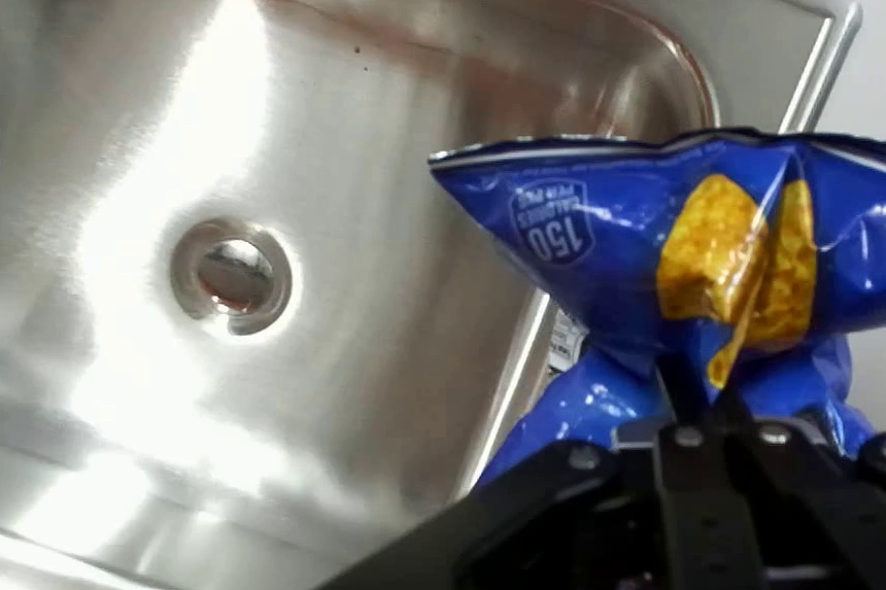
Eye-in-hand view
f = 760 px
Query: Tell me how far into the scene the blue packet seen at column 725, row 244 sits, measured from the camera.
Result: Looks like 13.9 centimeters.
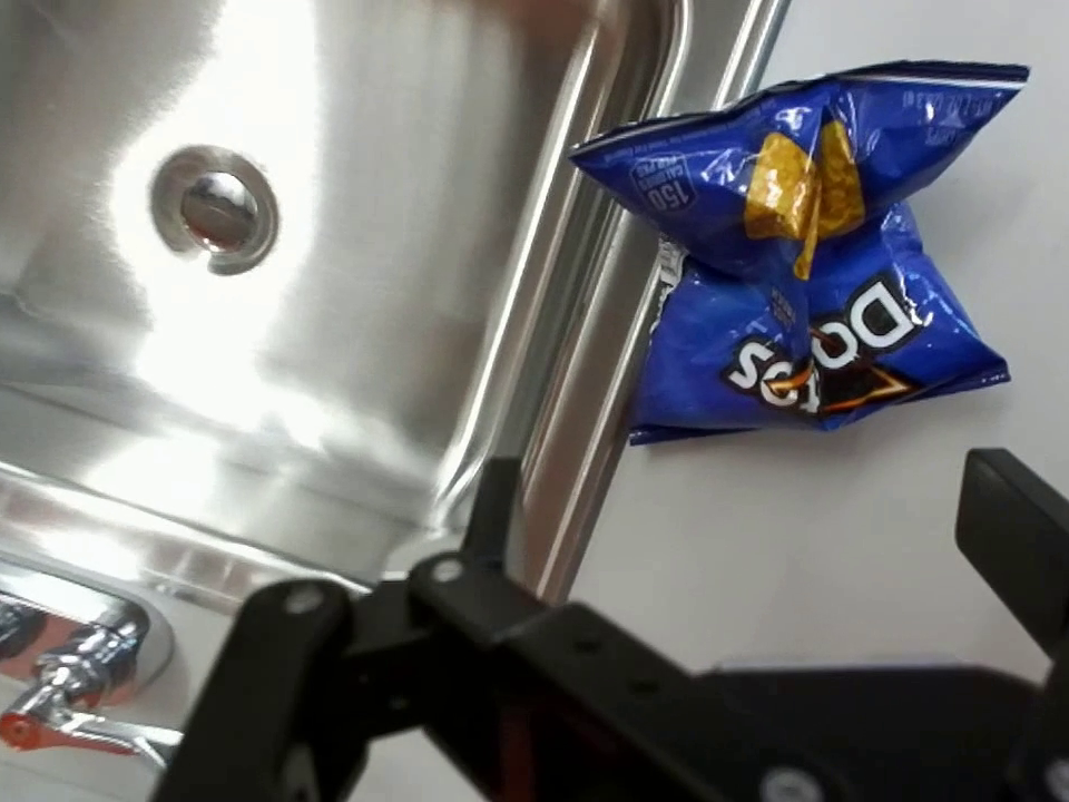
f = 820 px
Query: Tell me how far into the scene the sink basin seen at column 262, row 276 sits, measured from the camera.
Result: Looks like 43.4 centimeters.
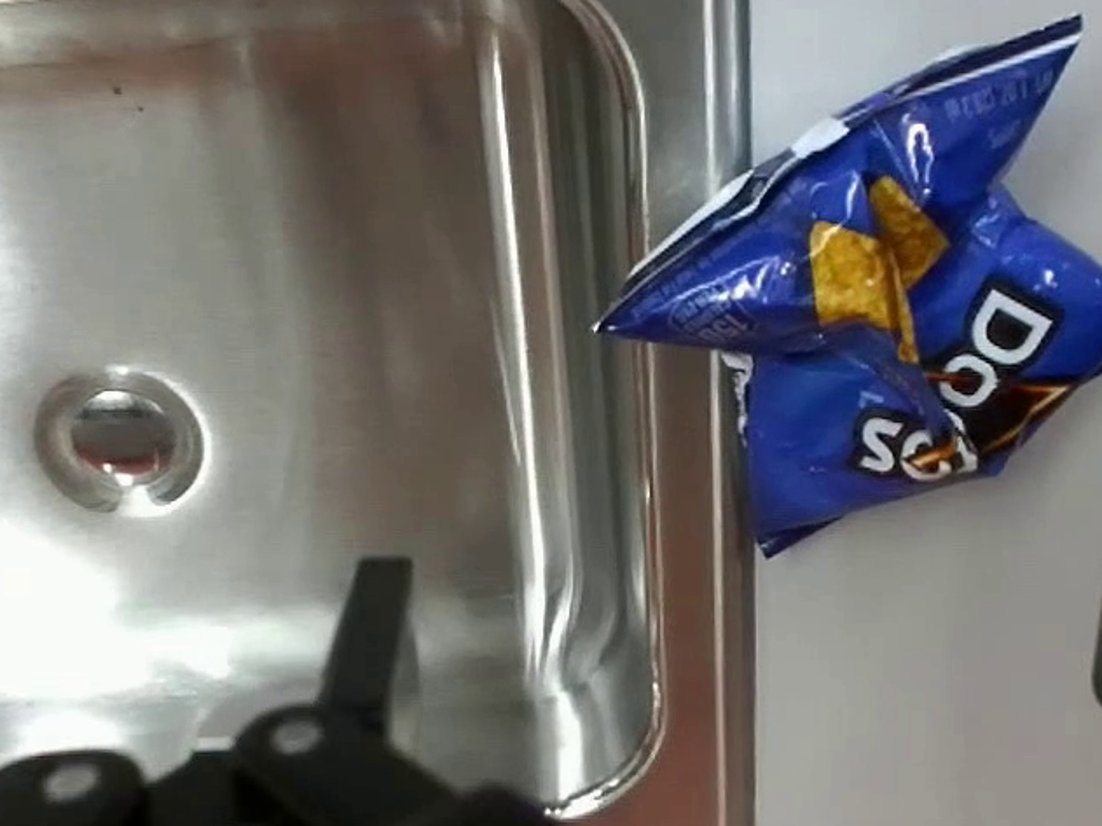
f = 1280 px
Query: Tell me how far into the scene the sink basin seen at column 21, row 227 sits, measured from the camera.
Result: Looks like 47.6 centimeters.
